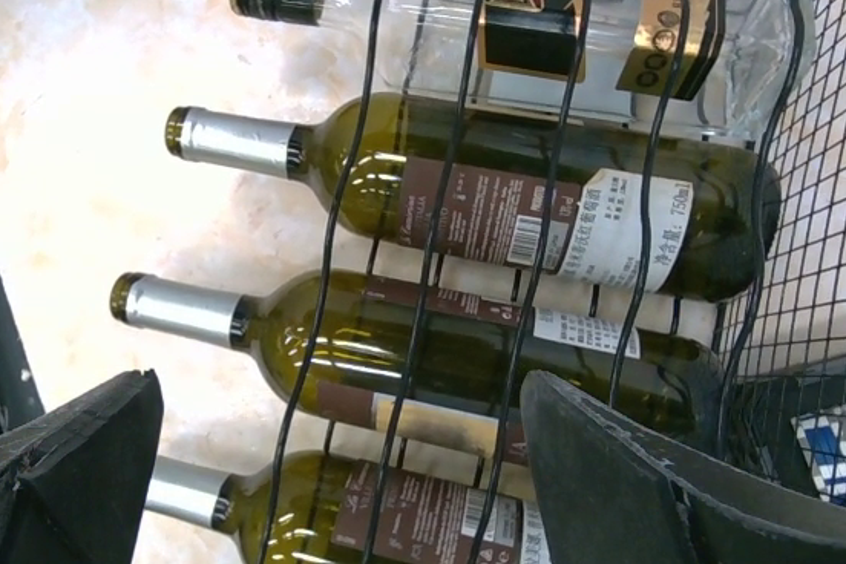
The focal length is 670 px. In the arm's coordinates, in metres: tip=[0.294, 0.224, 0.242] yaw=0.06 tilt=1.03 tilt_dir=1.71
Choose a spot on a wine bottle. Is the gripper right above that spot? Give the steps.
Wine bottle: at (702, 184)
Going straight down, the gripper lands at: (387, 394)
Gap right in the image ≈ 0.139 m
Gap up in the image ≈ 0.089 m
Image right, in the arm's axes = (cos(yaw), sin(yaw)) = (cos(0.06), sin(0.06)) = (0.998, 0.060)
Image up, in the arm's axes = (-sin(yaw), cos(yaw)) = (-0.060, 0.998)
Move = gap right × image right + gap up × image up = 0.139 × (0.998, 0.060) + 0.089 × (-0.060, 0.998) = (0.133, 0.097) m
Goal = tip + move = (0.294, 0.224) + (0.133, 0.097) = (0.427, 0.321) m
Length of the move = √(0.133² + 0.097²) = 0.165 m
Lined up (within 0.02 m)? 0.165 ≥ 0.02, so no
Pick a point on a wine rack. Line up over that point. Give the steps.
Wine rack: at (797, 333)
Going straight down, the gripper lands at: (387, 394)
Gap right in the image ≈ 0.209 m
Gap up in the image ≈ 0.032 m
Image right, in the arm's axes = (cos(yaw), sin(yaw)) = (cos(0.06), sin(0.06)) = (0.998, 0.060)
Image up, in the arm's axes = (-sin(yaw), cos(yaw)) = (-0.060, 0.998)
Move = gap right × image right + gap up × image up = 0.209 × (0.998, 0.060) + 0.032 × (-0.060, 0.998) = (0.207, 0.044) m
Goal = tip + move = (0.294, 0.224) + (0.207, 0.044) = (0.501, 0.268) m
Length of the move = √(0.207² + 0.044²) = 0.212 m
Lined up before moving (within 0.02 m)? 0.212 ≥ 0.02, so no
